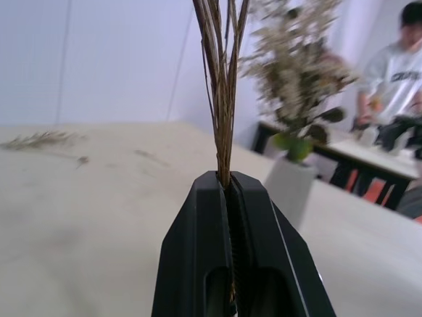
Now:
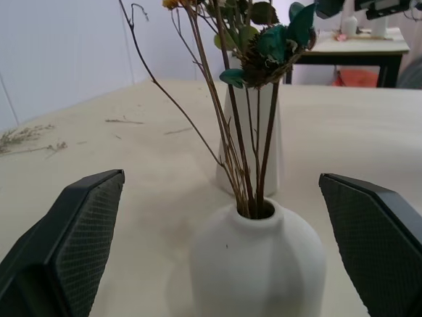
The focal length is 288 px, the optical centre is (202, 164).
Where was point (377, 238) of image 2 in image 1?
on the gripper
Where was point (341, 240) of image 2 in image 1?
on the gripper
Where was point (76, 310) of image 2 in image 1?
on the gripper
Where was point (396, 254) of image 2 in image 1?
on the gripper
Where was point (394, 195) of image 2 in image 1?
on the gripper
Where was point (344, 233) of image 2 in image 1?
on the gripper
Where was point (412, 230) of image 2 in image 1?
on the gripper
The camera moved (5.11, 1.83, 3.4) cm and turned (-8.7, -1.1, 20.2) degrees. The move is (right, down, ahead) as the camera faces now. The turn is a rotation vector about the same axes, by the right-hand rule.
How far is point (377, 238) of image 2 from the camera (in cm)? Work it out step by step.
Same point in image 1: it moves with the camera, so can't triangulate
Depth by eye ≈ 7.1 cm
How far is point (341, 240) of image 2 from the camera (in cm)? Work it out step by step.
Same point in image 1: it moves with the camera, so can't triangulate
Depth by eye ≈ 9.0 cm
